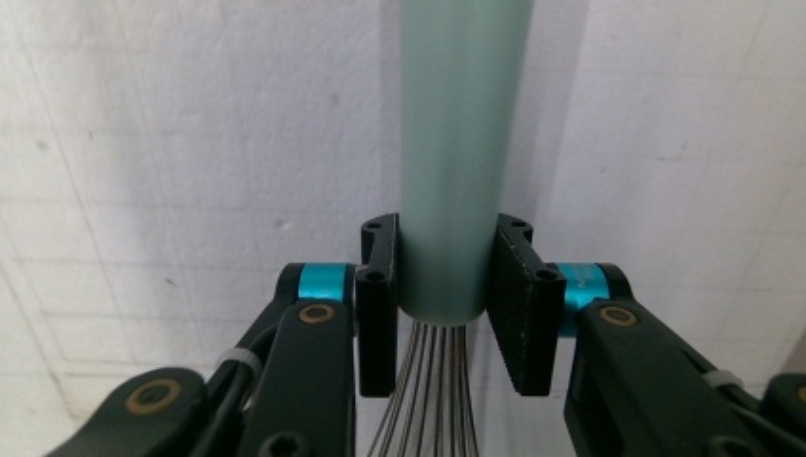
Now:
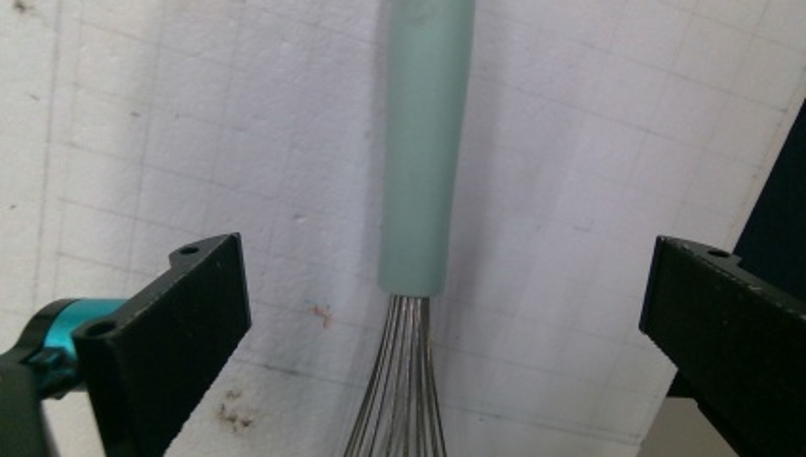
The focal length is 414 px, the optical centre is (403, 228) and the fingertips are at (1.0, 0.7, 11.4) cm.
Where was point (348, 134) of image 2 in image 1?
[311, 104]
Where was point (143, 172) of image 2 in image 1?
[85, 210]
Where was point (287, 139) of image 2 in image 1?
[235, 131]
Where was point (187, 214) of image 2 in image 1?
[154, 247]
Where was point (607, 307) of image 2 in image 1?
[712, 252]
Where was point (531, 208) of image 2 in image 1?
[591, 148]
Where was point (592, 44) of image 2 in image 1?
out of view
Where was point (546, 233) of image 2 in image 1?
[615, 173]
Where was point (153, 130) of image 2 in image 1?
[71, 159]
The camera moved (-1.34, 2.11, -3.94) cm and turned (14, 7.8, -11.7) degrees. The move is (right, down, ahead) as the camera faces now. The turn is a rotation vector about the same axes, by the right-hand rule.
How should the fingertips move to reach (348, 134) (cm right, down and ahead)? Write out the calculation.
Same point in image 1: (311, 104)
Lens distortion: small
Without the rotation = (311, 104) rotated by (-14, -7.8, 11.7) degrees = (273, 184)
Parallax in x = 273 − 348 = -75 px
Pixels from centre = 273 − 403 = -130 px
Depth = (focal length × move right − pixels from centre × move ahead) ÷ parallax = (414 × (-1.34) − (-130) × (-3.94)) ÷ (-75) = (-554.76 − 512.2) ÷ (-75) = -1066.96 ÷ (-75) = 14.2 cm
Right of the camera = (x − centre x) × depth ÷ focal length = (348 − 403) × 14.2 ÷ 414 = -1.9 cm
Down from the camera = (y − centre y) × depth ÷ focal length = (134 − 228) × 14.2 ÷ 414 = -3.2 cm
Offset = (right, down, depth) − fingertips = (-1.9, -3.2, 14.2) − (1.0, 0.7, 11.4) = (-2.9, -3.9, 2.8) cm
Would closing now pinch that exact spot? no
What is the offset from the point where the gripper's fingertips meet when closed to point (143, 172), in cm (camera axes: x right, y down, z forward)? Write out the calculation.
Same point in image 1: (85, 210)
Lens distortion: small
Without the rotation = (85, 210) rotated by (-14, -7.8, 11.7) degrees = (-14, 236)
Parallax in x = -14 − 143 = -157 px
Pixels from centre = -14 − 403 = -417 px
Depth = (focal length × move right − pixels from centre × move ahead) ÷ parallax = (414 × (-1.34) − (-417) × (-3.94)) ÷ (-157) = (-554.76 − 1642.98) ÷ (-157) = -2197.74 ÷ (-157) = 14.0 cm
Right of the camera = (x − centre x) × depth ÷ focal length = (143 − 403) × 14.0 ÷ 414 = -8.8 cm
Down from the camera = (y − centre y) × depth ÷ focal length = (172 − 228) × 14.0 ÷ 414 = -1.9 cm
Offset = (right, down, depth) − fingertips = (-8.8, -1.9, 14.0) − (1.0, 0.7, 11.4) = (-9.8, -2.6, 2.6) cm
Would closing now pinch that exact spot? no
